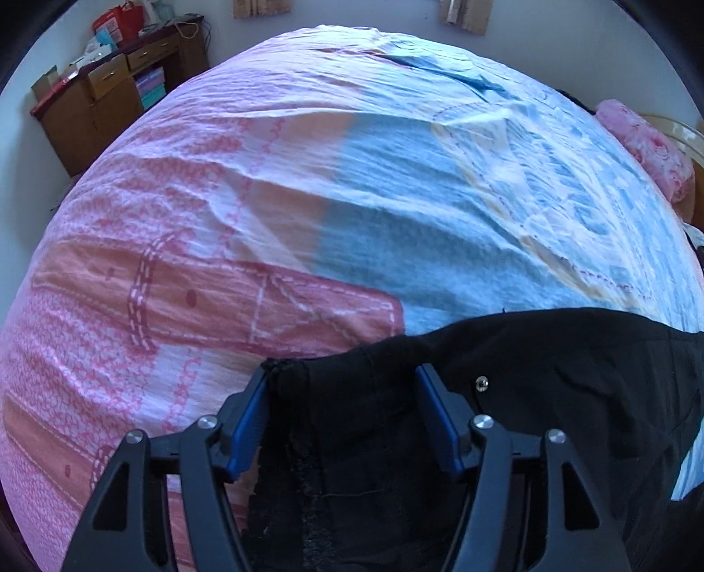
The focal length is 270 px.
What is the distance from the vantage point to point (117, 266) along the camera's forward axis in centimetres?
10.2

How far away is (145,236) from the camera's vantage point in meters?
0.11

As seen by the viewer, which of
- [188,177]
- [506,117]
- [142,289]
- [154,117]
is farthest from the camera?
[506,117]

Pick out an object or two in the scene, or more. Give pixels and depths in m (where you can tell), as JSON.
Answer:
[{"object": "brown wooden desk", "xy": [111, 101]}, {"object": "black cloth pants", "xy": [507, 397], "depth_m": 0.105}]

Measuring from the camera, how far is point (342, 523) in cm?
7.1

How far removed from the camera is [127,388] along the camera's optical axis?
0.277 ft

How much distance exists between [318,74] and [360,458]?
330 millimetres

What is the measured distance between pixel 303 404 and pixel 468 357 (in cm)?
7.2

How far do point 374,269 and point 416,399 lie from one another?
0.06 m

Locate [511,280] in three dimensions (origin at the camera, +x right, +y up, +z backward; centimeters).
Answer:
(10.0, 1.2, -13.8)

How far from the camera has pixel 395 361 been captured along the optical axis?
101 millimetres

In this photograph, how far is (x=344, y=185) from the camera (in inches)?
5.62

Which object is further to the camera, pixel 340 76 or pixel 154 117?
pixel 340 76

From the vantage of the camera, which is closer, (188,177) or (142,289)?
(142,289)

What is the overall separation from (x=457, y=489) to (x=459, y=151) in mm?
229

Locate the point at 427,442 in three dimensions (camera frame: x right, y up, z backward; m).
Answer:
(0.032, -0.054, -0.090)

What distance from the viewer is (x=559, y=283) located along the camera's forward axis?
0.466 ft

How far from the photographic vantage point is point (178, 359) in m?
0.10
